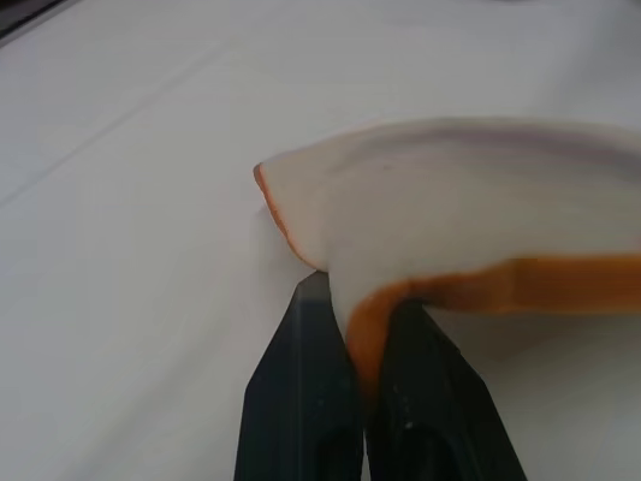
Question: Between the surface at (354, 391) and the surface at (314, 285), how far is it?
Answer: 1.9cm

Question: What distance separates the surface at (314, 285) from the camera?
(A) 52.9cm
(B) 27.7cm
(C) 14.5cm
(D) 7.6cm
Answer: (D)

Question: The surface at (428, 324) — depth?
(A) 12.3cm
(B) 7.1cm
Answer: (B)

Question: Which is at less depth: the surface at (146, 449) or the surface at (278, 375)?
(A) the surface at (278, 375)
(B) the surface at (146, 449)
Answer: (A)

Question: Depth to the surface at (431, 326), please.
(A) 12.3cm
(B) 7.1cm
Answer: (B)

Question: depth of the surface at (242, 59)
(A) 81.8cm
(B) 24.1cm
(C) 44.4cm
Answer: (B)

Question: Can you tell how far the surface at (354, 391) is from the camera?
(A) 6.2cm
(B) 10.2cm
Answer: (A)

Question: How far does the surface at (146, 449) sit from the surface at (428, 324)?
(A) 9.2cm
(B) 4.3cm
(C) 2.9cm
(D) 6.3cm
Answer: (A)

